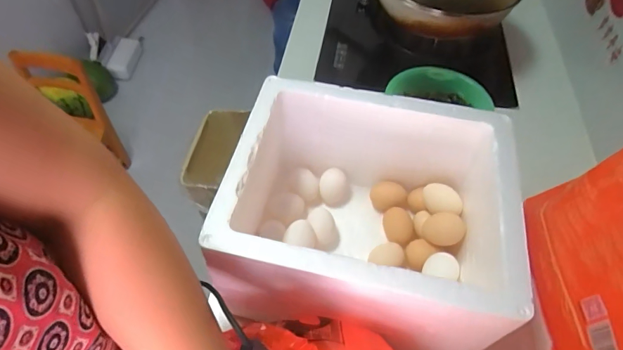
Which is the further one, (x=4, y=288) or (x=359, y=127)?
(x=359, y=127)

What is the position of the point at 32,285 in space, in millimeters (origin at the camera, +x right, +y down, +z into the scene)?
(-163, 64, 228)

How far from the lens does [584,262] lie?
1.677ft

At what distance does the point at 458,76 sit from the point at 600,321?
1.566 ft

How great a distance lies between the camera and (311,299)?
1.388 feet

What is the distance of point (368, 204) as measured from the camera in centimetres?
61.8

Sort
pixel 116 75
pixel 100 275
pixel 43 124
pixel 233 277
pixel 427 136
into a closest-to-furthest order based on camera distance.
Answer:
pixel 43 124
pixel 100 275
pixel 233 277
pixel 427 136
pixel 116 75

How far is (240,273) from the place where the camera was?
1.367 feet

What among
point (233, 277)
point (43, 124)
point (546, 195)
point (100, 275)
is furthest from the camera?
point (546, 195)

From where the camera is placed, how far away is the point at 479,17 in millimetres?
745

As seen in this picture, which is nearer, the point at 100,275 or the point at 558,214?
the point at 100,275

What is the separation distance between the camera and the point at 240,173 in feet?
1.466

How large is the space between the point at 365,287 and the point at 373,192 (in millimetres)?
259

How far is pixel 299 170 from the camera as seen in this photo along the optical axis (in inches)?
24.18

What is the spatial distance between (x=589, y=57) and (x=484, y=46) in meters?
0.191

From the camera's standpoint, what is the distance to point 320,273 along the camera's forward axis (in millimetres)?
381

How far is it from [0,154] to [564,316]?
1.984 ft

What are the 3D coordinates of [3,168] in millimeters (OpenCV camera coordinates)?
(-169, -4, 215)

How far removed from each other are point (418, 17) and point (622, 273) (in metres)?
0.516

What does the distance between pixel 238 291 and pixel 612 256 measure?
43.3 cm

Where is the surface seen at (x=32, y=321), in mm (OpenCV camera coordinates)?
(-164, 86, 229)

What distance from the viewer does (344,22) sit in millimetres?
1187
